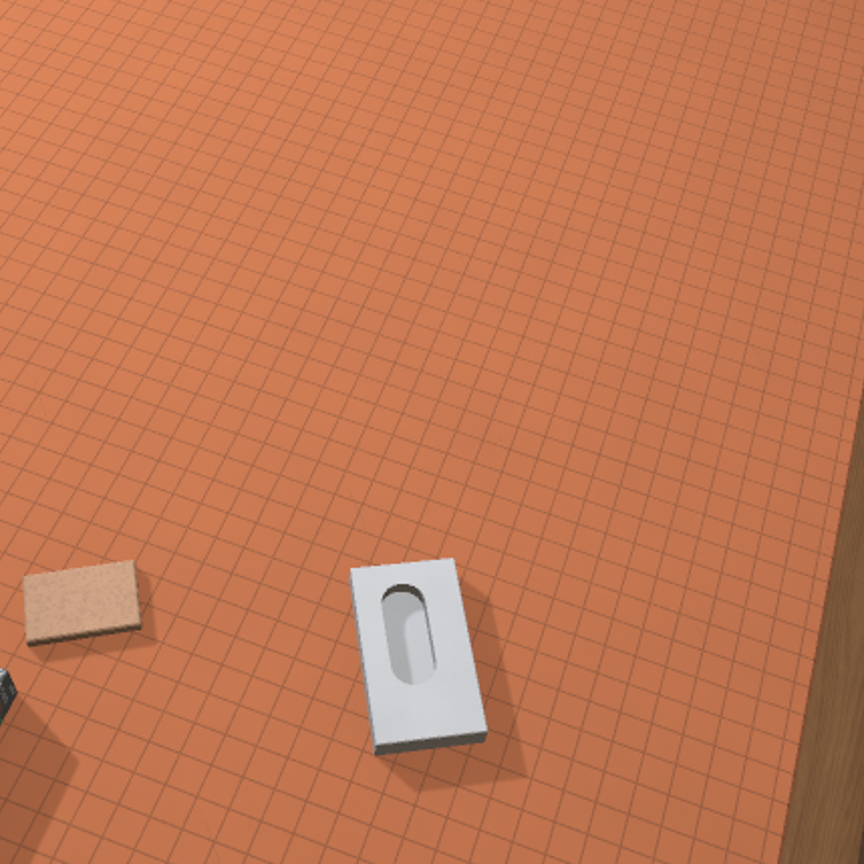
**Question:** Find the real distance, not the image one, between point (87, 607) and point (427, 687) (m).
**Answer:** 0.162

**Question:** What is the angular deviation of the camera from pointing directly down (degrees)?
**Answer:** 34

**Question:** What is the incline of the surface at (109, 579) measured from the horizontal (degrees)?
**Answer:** 0

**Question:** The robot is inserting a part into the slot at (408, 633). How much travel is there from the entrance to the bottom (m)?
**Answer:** 0.008

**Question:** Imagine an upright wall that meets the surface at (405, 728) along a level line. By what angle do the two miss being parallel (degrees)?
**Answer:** 90

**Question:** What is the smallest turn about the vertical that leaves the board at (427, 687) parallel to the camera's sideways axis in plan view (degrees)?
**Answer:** 81

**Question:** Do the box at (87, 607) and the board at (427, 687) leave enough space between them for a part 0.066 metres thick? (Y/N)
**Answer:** Y

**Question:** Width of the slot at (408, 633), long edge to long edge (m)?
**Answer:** 0.021

